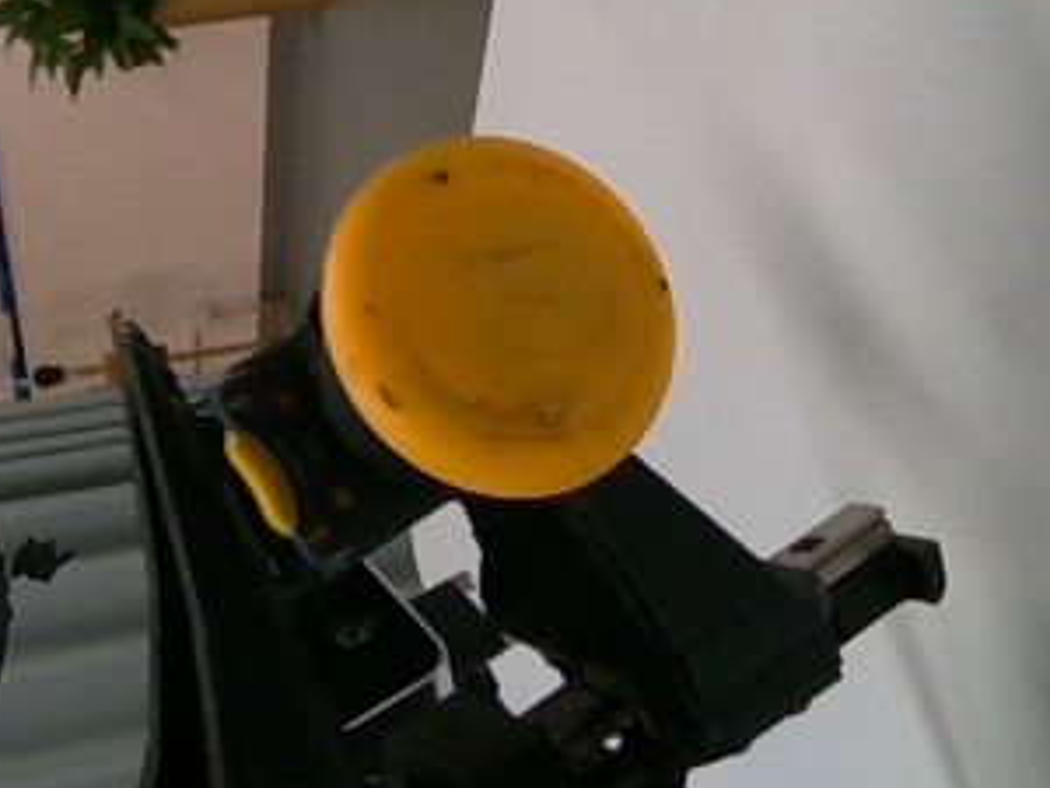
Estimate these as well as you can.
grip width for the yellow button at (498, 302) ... 3.8 centimeters.
